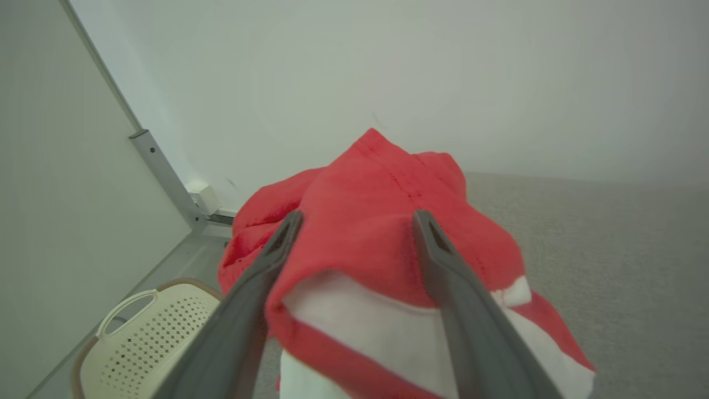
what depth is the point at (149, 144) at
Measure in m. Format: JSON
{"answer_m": 0.629}
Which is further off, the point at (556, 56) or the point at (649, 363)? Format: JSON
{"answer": "point at (556, 56)"}
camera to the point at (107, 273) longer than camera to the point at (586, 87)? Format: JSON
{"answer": true}
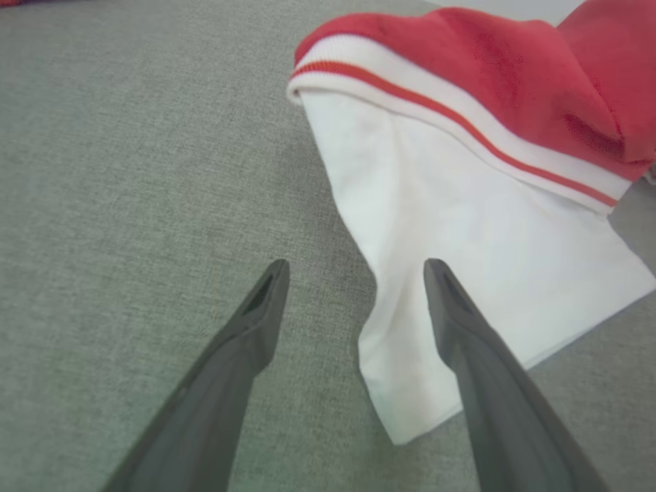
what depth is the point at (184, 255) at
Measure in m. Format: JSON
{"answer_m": 0.122}
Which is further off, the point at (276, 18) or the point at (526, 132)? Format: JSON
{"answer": "point at (276, 18)"}
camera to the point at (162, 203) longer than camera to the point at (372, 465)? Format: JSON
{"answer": true}
